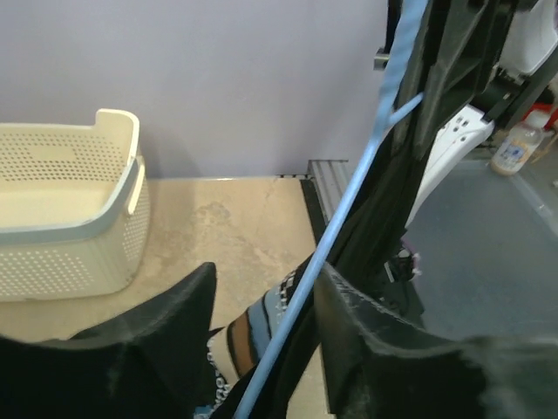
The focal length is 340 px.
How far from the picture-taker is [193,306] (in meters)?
0.106

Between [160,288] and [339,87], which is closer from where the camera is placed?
[160,288]

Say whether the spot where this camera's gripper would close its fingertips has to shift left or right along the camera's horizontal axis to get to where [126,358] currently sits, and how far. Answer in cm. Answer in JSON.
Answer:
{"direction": "left", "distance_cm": 2.0}

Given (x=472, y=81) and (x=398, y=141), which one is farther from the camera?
(x=472, y=81)

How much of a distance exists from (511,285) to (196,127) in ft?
2.311

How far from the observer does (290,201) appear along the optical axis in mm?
748

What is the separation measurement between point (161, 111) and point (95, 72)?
0.130 metres

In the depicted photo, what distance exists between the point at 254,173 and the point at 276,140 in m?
0.109

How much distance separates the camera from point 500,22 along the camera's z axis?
194 mm

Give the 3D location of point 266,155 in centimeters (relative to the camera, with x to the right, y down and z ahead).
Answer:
(-4.0, -13.3, 79.7)

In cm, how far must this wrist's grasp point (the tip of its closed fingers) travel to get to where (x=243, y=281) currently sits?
46.8

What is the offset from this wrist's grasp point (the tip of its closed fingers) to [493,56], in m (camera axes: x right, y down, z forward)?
(0.137, -0.120, 0.057)

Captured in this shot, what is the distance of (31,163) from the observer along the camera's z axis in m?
0.638

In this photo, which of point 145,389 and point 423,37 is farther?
point 423,37

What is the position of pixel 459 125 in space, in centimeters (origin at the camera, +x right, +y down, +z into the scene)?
(25.1, -12.4, 47.9)

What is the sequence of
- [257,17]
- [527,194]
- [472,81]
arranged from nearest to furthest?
[472,81]
[257,17]
[527,194]

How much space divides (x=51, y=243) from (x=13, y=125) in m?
0.304

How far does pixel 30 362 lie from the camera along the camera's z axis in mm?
41

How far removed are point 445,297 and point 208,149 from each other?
0.569 metres

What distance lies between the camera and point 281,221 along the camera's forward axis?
2.317 ft

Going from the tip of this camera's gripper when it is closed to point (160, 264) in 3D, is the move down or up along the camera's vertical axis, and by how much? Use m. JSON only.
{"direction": "down", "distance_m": 0.069}

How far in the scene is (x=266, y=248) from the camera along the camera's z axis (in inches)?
25.84

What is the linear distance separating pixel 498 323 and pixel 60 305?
0.736 meters

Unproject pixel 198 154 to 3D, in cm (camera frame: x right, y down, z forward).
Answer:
(-19.4, -13.1, 77.2)

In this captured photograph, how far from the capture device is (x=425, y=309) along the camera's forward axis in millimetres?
590

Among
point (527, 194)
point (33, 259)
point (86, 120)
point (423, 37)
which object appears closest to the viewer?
point (423, 37)

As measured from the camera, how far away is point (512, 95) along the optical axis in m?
0.462
